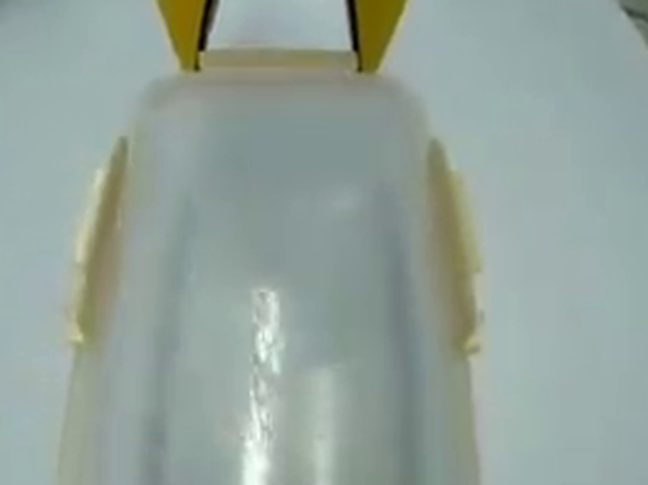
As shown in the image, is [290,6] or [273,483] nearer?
[273,483]

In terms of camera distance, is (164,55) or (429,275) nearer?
(429,275)

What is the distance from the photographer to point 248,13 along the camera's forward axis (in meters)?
0.350

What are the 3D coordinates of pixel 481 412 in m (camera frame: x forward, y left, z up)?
(0.204, -0.067, -0.068)

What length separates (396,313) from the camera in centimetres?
21.5

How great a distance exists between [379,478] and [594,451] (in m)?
0.101

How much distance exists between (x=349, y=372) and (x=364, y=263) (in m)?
0.050

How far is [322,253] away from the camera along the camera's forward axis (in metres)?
0.229

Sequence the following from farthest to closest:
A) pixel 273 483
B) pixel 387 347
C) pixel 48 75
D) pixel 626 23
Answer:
pixel 626 23, pixel 48 75, pixel 387 347, pixel 273 483

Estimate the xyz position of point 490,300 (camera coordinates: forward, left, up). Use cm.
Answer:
(23.2, -7.7, -2.4)

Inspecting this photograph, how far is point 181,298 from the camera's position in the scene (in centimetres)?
21.5

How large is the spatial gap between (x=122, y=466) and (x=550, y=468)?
173mm

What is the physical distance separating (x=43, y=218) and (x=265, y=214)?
126 mm

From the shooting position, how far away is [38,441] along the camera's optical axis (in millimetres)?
193

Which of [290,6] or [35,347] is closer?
[35,347]

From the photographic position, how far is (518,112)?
298mm

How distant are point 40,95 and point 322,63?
0.721 ft

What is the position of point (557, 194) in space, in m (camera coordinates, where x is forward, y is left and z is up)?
(0.265, -0.127, 0.030)

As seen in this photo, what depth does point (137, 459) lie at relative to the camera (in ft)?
0.570

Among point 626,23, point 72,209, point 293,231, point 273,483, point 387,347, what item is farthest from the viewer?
point 626,23

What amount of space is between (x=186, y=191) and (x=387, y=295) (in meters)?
0.103

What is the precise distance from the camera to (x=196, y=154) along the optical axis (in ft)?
0.816

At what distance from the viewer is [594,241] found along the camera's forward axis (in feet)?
0.822
